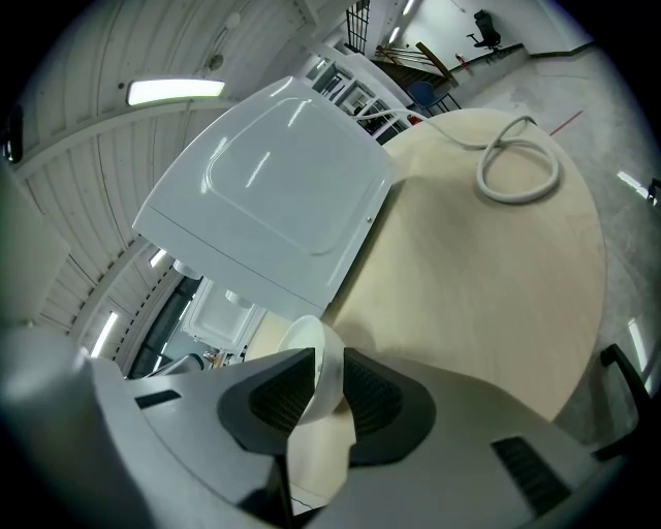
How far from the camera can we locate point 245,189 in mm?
139

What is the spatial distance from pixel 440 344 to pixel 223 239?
20.4cm

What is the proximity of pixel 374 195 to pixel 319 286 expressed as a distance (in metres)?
0.153

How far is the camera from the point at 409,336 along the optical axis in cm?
11.4

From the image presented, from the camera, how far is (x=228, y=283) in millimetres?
140

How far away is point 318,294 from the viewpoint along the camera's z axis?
18.2 centimetres

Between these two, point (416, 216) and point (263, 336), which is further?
point (263, 336)

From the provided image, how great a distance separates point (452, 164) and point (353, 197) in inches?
5.98

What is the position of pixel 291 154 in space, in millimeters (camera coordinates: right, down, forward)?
(-42, -136, 156)

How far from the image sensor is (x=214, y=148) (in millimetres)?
119

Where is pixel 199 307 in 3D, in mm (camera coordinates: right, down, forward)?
(-456, 129, 461)

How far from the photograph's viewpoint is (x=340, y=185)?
0.609 ft

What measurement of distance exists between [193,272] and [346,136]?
0.892ft

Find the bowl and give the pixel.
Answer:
(329, 374)

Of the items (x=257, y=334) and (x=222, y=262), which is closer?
(x=222, y=262)

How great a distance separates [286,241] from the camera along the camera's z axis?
0.162 m

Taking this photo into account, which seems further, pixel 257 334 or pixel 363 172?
pixel 257 334

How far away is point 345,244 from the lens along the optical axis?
19.3cm
